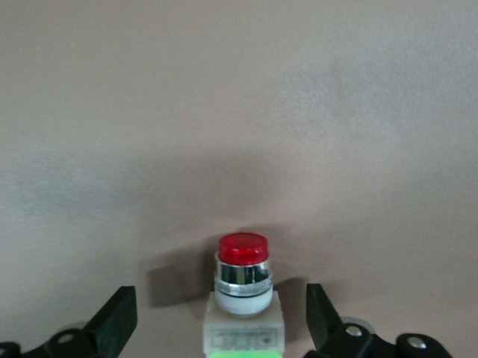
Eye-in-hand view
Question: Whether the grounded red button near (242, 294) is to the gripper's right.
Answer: Yes

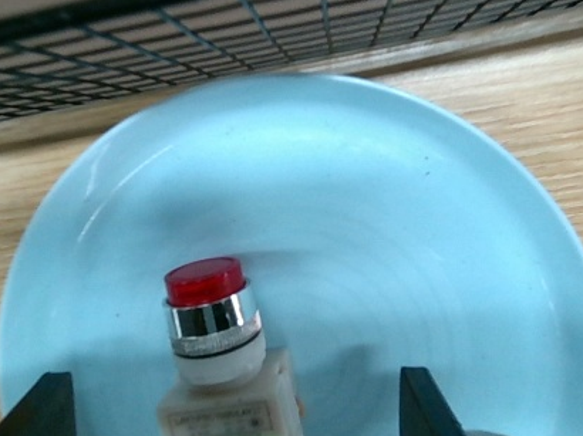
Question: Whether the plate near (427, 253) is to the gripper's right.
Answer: Yes

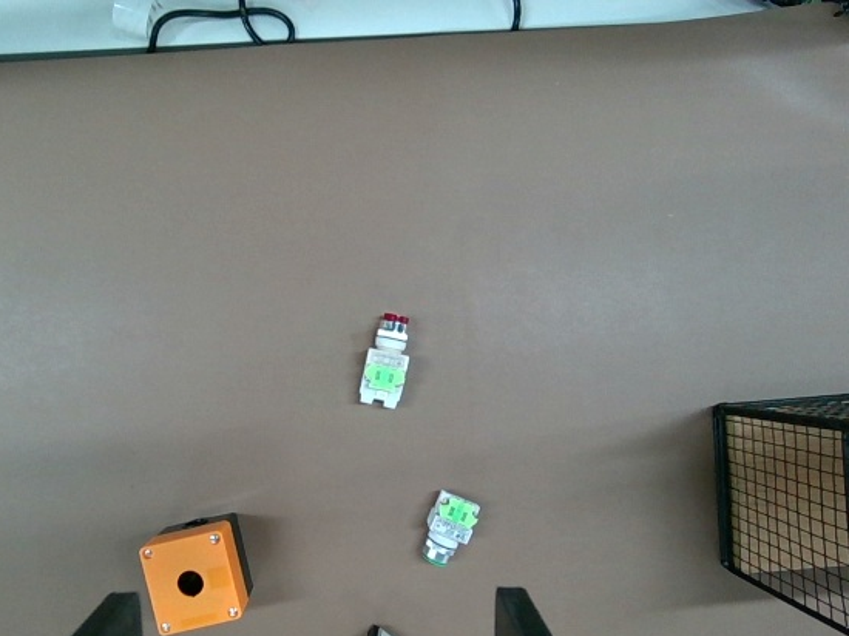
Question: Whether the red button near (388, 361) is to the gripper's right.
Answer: Yes

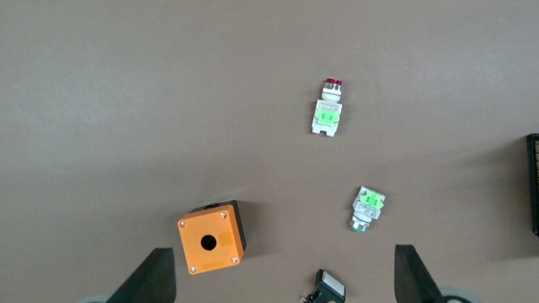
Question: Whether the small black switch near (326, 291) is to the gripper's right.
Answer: Yes

